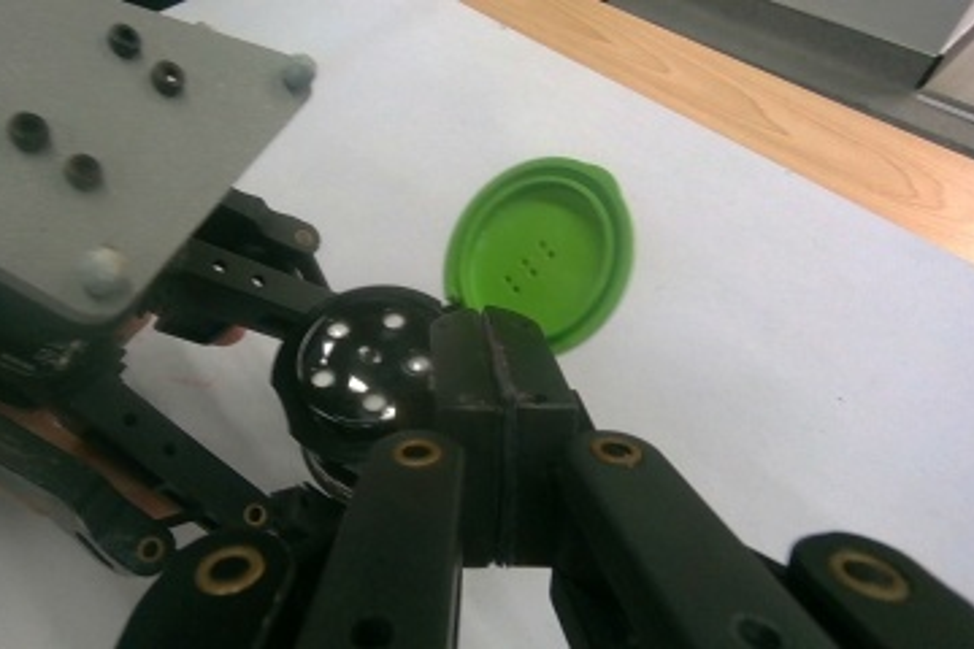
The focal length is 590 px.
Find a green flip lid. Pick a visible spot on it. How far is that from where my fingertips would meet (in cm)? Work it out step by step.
Where the fingertips would meet: at (472, 369), depth ~ 11.2 cm
Green flip lid: at (542, 255), depth ~ 11.8 cm
Forward = object depth - fingertip depth = 11.8 - 11.2 = 0.6 cm
Right of the fingertips ~ 1.5 cm
Down from the fingertips ~ -2.2 cm
Total distance = sqrt(forward**2 + right**2 + down**2) = sqrt(0.6**2 + 1.5**2 + (-2.2)**2) = 2.7 cm
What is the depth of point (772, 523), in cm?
19.0
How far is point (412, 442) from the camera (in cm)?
8.6
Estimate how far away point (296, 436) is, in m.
0.12
